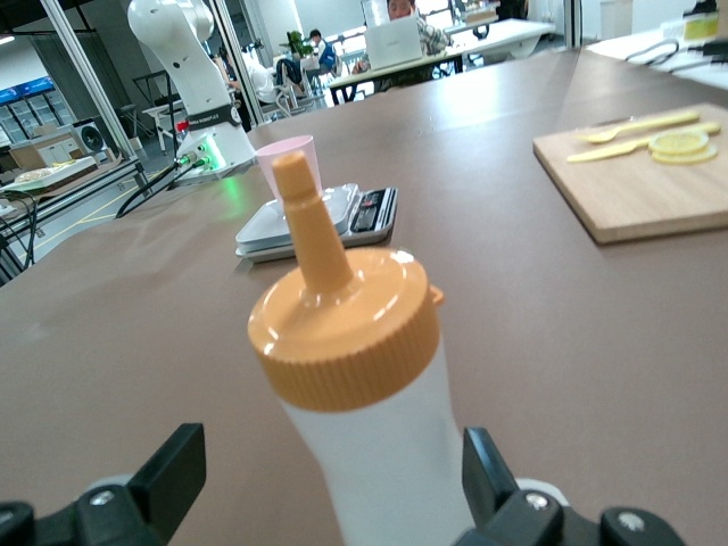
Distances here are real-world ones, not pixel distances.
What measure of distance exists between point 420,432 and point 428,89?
5.033 ft

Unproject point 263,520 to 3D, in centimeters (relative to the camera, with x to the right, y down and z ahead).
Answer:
(-5.8, 13.7, 24.5)

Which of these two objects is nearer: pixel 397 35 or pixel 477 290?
pixel 477 290

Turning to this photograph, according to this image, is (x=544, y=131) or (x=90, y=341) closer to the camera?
(x=90, y=341)

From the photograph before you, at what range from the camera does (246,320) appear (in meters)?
0.443

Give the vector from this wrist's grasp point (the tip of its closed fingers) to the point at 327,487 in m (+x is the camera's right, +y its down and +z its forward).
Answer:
(-0.012, 0.063, 0.090)

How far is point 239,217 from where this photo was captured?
74.7 cm

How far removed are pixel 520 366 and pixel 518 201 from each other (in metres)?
0.286

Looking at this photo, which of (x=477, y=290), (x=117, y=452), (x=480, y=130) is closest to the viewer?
(x=117, y=452)

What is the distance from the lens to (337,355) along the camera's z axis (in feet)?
0.337

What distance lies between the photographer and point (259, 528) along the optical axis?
0.241 meters

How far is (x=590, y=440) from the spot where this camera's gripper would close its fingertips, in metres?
0.155

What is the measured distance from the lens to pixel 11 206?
1433 mm

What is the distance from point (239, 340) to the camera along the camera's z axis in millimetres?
414

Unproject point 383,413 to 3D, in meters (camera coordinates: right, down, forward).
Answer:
(0.004, 0.035, 0.113)

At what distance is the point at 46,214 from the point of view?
1.466 metres

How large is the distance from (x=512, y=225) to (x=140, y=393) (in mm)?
401

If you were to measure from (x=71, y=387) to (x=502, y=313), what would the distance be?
15.82 inches

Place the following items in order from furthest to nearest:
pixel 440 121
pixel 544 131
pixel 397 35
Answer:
pixel 397 35
pixel 440 121
pixel 544 131

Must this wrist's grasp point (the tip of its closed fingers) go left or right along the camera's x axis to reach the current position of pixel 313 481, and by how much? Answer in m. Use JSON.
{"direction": "left", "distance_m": 0.021}

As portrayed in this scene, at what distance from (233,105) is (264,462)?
1.002 metres

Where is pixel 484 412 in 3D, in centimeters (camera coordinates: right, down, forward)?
(7.3, 8.5, 27.2)

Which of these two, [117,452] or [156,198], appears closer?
[117,452]

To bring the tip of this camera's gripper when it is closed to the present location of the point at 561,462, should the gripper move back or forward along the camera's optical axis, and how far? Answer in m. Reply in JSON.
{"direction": "forward", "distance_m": 0.068}

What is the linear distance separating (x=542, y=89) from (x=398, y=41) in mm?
1824

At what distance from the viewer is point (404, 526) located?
13.9 cm

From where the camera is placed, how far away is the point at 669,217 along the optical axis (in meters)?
0.383
